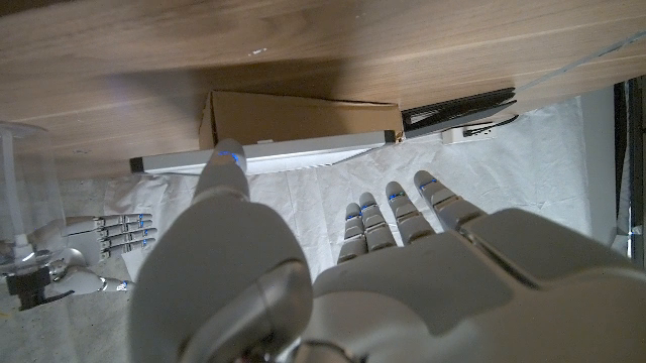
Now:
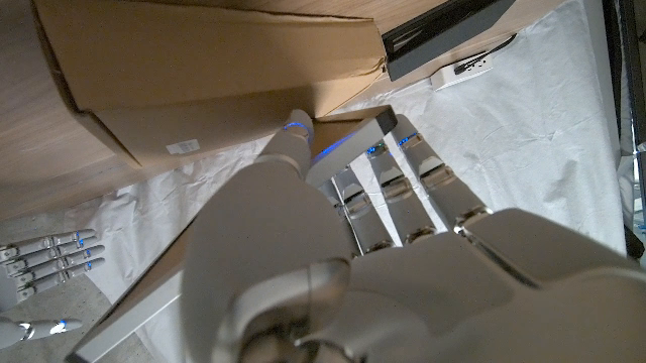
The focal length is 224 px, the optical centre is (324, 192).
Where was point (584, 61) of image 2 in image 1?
[576, 147]
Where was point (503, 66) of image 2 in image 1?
[506, 136]
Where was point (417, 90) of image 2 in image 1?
[429, 141]
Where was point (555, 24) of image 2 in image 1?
[554, 112]
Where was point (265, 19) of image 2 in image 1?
[327, 104]
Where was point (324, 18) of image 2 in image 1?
[363, 103]
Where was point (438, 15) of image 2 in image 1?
[447, 107]
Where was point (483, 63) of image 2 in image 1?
[489, 131]
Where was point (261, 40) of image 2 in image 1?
[322, 118]
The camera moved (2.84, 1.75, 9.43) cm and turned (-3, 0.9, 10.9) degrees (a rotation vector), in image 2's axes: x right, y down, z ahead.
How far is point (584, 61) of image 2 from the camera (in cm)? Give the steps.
In image 1: (576, 147)
Lens distortion: small, but non-square pixels can throw off triangulation
Depth ≈ 61.7 cm
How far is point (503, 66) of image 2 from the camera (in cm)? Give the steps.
In image 1: (506, 136)
Lens distortion: small, but non-square pixels can throw off triangulation
Depth ≈ 67.5 cm
